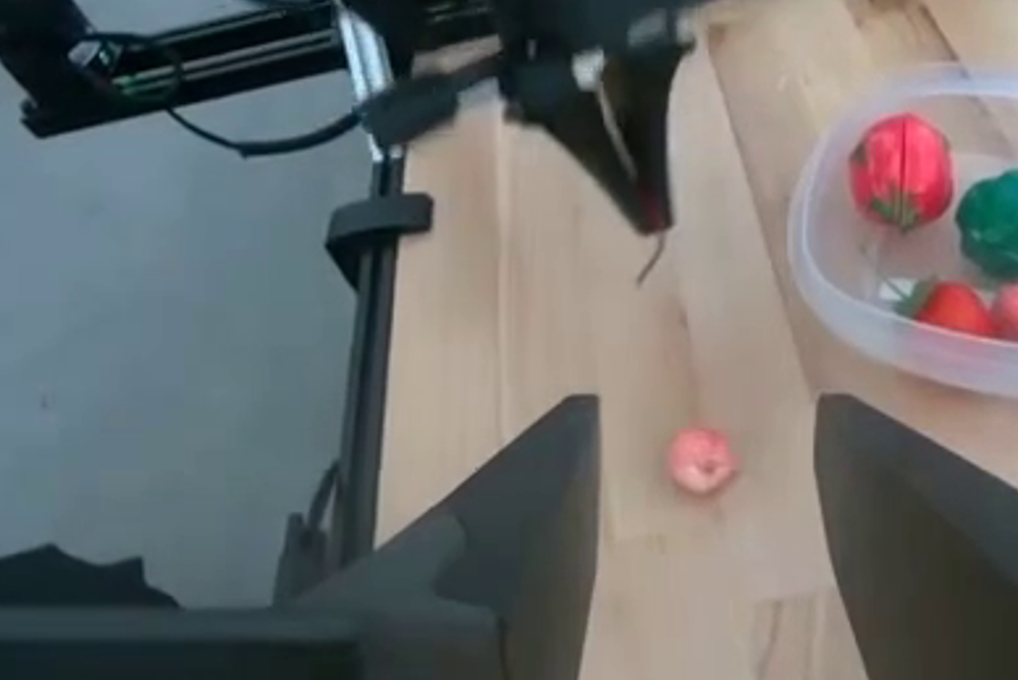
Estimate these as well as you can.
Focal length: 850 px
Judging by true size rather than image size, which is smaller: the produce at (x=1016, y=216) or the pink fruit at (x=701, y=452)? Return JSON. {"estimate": "pink fruit"}
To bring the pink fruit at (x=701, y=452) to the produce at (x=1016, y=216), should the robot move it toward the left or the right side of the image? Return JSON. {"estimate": "right"}
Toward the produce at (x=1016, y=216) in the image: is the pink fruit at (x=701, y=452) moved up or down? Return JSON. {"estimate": "up"}
